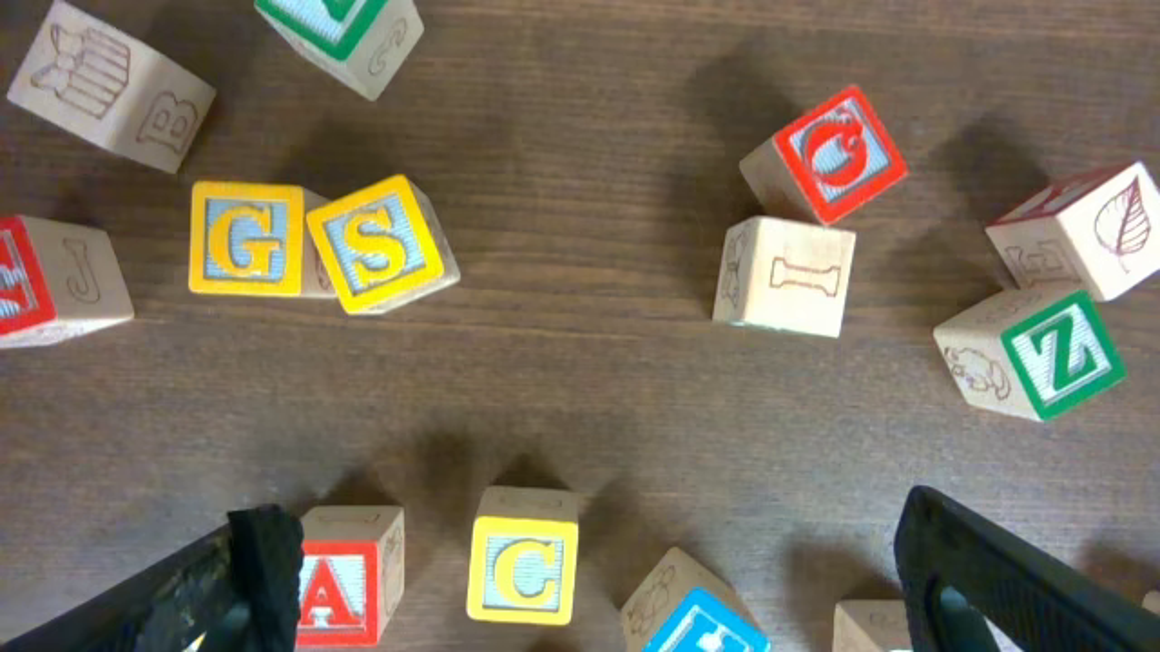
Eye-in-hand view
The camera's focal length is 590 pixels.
Determine the physical width of the yellow block at <372, 234>. [cm] -> 3.1
What is the depth value of the cube at <1073, 241> in cm? -> 17.0
Need depth of the yellow block at <372, 234> from the camera. [cm] -> 16.2
